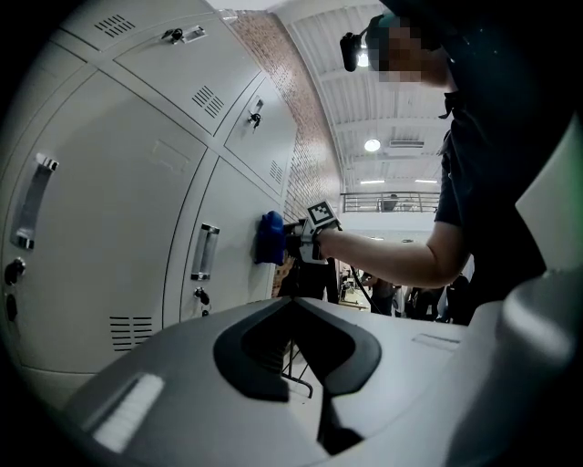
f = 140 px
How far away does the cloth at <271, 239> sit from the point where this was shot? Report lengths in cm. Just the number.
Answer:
35.8
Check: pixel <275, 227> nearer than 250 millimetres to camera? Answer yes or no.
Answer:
no
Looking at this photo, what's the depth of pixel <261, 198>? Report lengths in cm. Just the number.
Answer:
38.9
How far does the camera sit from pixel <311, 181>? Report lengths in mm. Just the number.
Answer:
2108
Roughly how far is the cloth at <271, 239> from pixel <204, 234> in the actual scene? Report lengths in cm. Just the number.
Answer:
16.6
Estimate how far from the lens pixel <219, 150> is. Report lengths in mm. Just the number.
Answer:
250
